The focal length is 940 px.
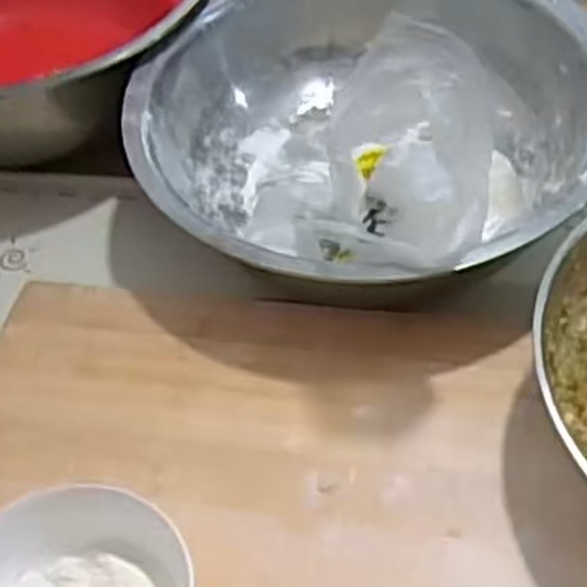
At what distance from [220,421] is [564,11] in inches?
15.46

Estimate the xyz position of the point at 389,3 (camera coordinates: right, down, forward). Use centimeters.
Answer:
(7.7, -23.0, 76.2)

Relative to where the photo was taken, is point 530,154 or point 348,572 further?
point 530,154

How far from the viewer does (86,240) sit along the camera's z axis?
727mm

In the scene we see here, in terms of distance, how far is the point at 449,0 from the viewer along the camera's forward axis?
752 millimetres

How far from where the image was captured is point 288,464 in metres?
0.557

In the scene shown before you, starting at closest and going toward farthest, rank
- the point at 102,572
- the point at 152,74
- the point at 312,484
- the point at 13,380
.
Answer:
the point at 102,572 → the point at 312,484 → the point at 13,380 → the point at 152,74

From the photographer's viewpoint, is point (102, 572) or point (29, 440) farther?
point (29, 440)

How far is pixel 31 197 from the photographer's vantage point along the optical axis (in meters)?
0.779

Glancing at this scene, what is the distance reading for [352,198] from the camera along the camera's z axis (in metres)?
0.577

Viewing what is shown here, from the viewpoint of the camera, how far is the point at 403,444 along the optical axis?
0.558m

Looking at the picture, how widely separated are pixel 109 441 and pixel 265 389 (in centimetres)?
10.2

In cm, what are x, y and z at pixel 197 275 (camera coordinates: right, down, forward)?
(-6.7, -1.2, 66.2)

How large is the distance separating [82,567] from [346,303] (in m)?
0.245

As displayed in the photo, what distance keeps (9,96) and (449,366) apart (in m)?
0.386

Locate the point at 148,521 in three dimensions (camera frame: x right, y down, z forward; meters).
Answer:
(-0.077, 0.121, 0.489)

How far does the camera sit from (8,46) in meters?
0.875

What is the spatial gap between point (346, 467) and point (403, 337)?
0.354 ft

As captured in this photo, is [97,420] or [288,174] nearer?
[97,420]

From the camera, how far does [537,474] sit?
541 millimetres

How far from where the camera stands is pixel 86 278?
0.701 metres

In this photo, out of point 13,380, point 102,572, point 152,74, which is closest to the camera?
point 102,572

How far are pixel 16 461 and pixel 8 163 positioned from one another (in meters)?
0.273
